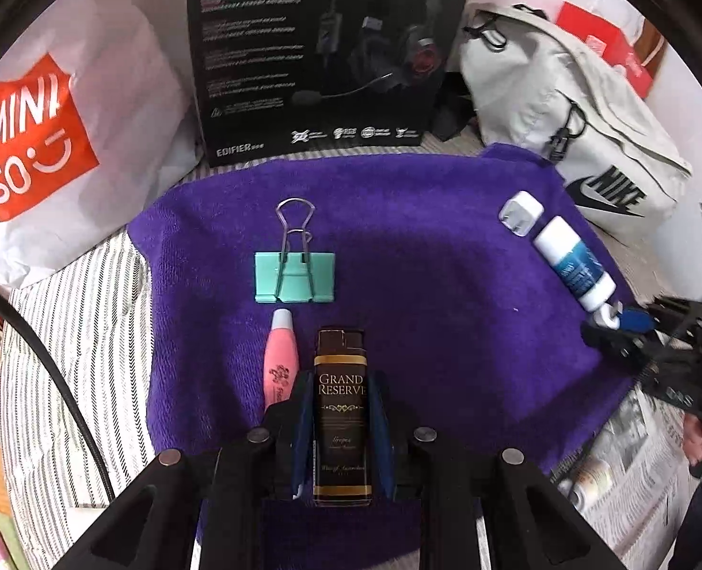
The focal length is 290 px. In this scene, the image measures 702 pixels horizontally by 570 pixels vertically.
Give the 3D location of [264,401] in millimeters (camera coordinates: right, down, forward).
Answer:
(-38, 51, 117)

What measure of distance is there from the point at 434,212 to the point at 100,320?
0.811 ft

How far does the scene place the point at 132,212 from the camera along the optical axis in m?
0.168

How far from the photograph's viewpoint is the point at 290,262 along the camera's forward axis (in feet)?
0.480

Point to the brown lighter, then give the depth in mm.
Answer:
[341,403], 109 mm

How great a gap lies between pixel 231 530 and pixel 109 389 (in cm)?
13.6

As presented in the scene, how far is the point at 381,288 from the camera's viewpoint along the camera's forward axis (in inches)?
6.57

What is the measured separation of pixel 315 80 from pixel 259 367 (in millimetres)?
206

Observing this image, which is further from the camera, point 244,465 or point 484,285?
point 484,285

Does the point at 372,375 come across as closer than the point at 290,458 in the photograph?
No

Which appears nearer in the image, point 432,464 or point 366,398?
point 432,464

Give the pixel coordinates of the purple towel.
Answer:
(440, 308)

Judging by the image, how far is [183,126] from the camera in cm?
17.6

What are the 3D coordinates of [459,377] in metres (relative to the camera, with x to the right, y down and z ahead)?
(0.059, 0.049, 0.144)

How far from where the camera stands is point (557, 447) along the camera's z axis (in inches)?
4.86

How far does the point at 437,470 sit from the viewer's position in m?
0.060

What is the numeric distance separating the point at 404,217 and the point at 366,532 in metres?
0.193

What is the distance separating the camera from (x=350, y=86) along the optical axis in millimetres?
198

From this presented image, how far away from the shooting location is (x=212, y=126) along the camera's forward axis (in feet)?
0.605
